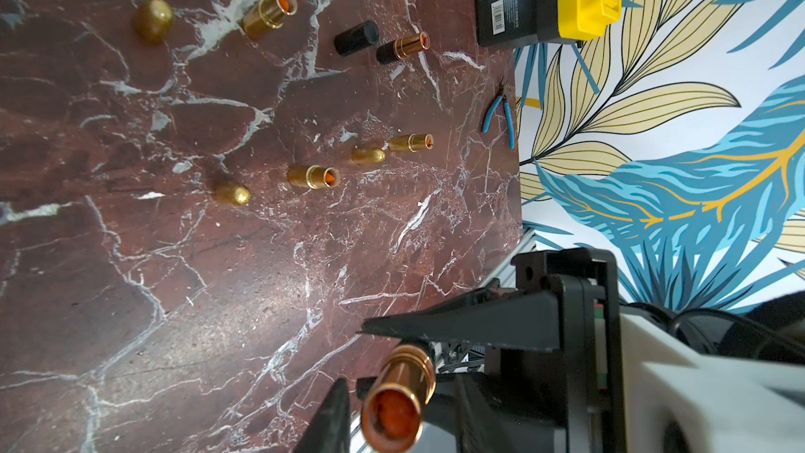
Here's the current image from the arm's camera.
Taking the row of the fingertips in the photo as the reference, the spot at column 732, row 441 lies below it.
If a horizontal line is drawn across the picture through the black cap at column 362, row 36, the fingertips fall below it.
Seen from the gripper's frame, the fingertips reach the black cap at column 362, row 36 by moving 0.039 meters to the left, 0.095 meters up and 0.272 meters forward.
